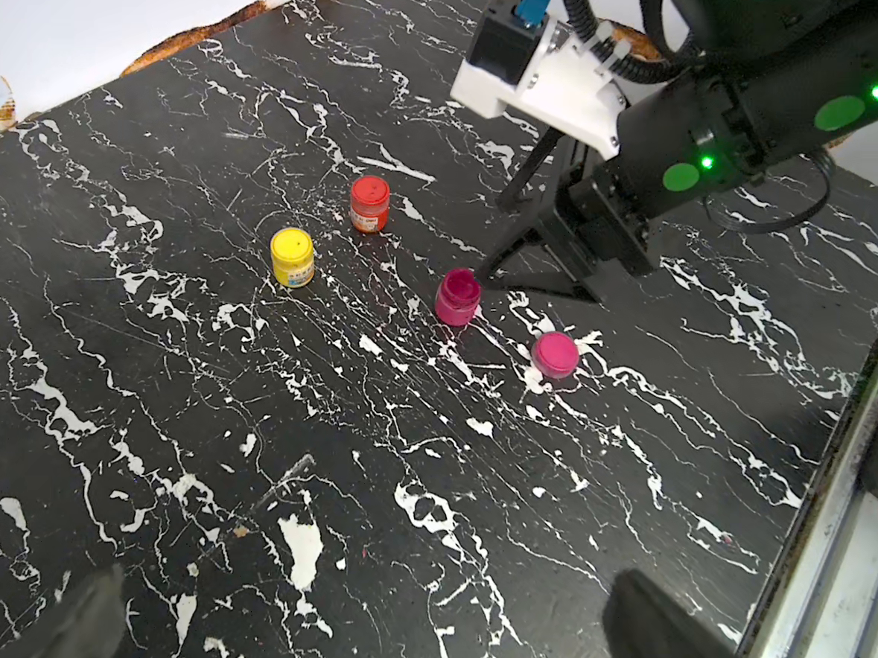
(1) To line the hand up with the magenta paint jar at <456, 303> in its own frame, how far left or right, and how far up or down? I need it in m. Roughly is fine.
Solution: Right: 0.07 meters and down: 0.08 meters.
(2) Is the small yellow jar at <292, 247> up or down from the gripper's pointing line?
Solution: Down.
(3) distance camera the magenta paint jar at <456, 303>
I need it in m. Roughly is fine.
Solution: About 0.38 meters.
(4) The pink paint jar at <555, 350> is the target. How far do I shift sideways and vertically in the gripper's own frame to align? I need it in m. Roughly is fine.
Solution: Right: 0.14 meters and down: 0.11 meters.
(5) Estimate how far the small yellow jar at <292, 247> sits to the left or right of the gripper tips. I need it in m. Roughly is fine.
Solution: Left: 0.06 meters.
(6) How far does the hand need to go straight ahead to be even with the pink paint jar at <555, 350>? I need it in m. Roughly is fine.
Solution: About 0.27 meters.
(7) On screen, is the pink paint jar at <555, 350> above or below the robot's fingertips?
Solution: Above.
